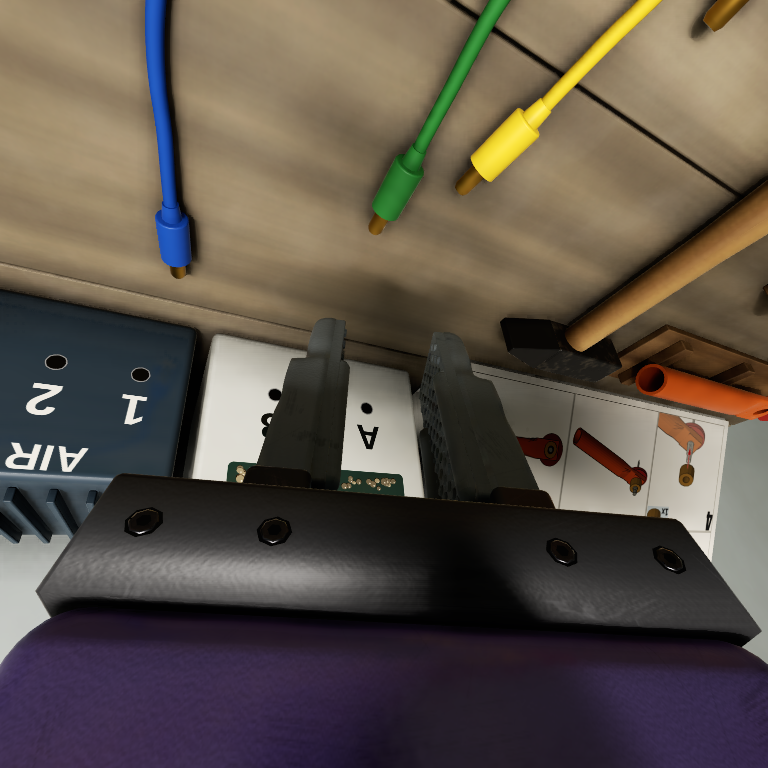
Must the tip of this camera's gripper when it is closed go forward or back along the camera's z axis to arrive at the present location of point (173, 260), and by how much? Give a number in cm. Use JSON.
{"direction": "forward", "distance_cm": 6.3}

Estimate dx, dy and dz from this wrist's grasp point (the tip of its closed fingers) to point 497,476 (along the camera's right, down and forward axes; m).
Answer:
(0.024, 0.029, -0.065)

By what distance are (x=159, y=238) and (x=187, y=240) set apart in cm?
1.3

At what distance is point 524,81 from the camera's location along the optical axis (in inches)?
6.67

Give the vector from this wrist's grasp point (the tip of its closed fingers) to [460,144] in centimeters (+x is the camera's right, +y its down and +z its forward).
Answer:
(3.5, -10.0, 3.7)

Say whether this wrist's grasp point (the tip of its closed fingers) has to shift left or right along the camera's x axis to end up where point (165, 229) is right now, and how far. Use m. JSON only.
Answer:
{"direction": "left", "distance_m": 0.105}

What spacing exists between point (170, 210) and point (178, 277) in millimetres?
45

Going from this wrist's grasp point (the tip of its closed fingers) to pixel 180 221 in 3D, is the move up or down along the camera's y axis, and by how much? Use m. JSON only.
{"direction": "up", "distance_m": 0.070}

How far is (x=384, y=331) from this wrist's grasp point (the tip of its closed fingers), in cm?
16.0

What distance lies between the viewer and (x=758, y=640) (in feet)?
2.235

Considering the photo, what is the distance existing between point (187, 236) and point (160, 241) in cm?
1.3

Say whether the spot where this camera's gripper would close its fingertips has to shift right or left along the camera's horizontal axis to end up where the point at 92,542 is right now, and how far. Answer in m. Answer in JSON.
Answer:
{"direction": "left", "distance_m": 0.038}

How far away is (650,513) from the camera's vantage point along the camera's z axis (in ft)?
1.507

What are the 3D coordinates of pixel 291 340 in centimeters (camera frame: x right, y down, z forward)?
(-6.9, -3.2, 31.1)

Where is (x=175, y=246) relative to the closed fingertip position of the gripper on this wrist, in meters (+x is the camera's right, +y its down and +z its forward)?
(-0.105, -0.060, 0.056)

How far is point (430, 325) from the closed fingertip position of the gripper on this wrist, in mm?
162

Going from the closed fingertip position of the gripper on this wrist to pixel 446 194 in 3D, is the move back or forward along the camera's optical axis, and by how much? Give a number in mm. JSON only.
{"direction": "forward", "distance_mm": 59}

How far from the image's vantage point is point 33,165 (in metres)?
0.183

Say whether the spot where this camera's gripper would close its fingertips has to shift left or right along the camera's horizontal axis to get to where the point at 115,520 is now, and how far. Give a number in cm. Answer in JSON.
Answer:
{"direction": "left", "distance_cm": 3.7}

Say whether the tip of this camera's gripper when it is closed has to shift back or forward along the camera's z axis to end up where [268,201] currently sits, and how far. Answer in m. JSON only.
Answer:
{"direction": "forward", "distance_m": 0.055}
